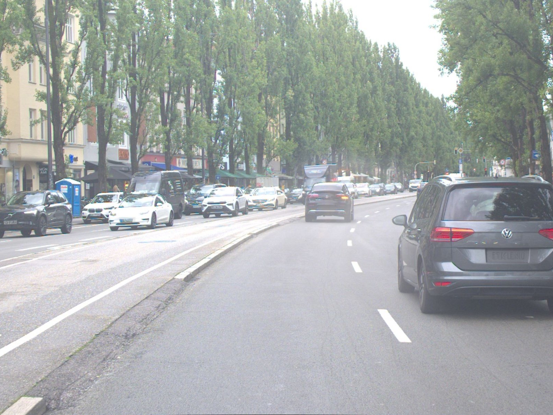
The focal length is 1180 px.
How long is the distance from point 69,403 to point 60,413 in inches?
9.7

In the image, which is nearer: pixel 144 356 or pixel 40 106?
pixel 144 356

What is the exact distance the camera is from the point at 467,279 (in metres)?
13.1

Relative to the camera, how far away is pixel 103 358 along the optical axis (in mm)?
9976

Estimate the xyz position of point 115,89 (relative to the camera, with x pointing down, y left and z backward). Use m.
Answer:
(-7.78, 10.66, -78.37)

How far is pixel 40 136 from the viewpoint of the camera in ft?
254

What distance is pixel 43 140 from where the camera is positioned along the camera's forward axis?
77730mm

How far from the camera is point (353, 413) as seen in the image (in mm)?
8142

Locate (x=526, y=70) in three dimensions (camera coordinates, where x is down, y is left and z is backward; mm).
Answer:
(-6662, -12292, -58254)

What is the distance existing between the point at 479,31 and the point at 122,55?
33826 millimetres

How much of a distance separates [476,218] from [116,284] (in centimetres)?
595

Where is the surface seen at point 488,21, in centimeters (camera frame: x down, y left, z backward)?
(-861, -988, -5534)

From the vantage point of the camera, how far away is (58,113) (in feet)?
232

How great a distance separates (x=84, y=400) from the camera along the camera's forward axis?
8.30 metres

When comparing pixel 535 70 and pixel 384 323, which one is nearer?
pixel 384 323

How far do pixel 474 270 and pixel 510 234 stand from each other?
22.0 inches

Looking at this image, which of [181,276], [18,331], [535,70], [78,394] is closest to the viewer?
[78,394]

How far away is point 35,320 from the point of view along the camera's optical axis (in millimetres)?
12611

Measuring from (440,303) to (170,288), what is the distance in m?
4.41

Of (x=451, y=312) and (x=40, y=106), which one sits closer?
(x=451, y=312)

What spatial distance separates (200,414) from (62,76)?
6373 cm

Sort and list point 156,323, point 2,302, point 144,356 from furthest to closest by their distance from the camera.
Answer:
point 2,302 > point 156,323 > point 144,356

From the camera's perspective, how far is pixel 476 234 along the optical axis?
13083mm
